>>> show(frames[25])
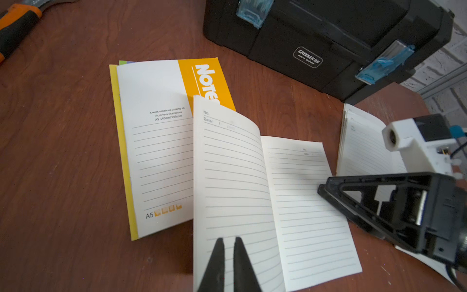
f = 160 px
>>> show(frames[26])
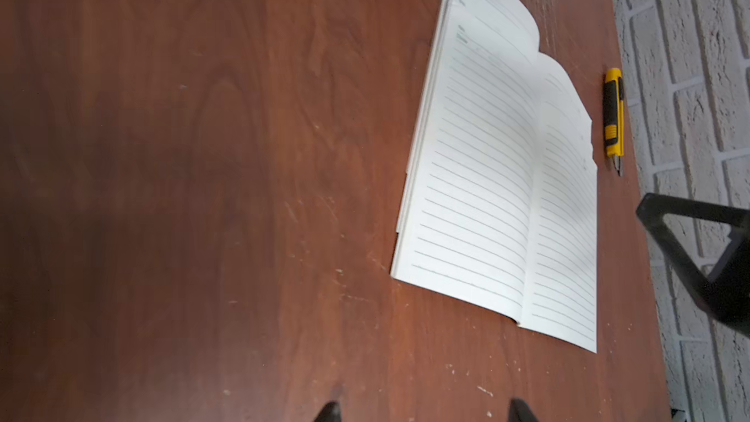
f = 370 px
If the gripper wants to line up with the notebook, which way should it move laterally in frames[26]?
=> Right.
